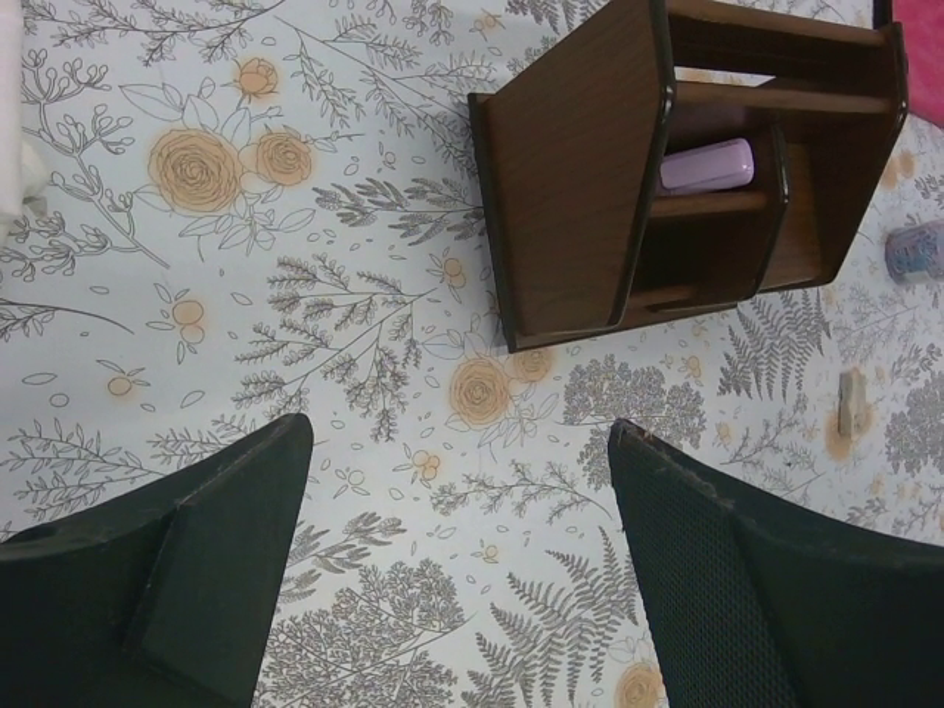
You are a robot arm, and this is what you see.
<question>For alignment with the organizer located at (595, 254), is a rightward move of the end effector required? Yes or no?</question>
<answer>yes</answer>
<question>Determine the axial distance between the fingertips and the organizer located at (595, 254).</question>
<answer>roughly 4.8 in</answer>
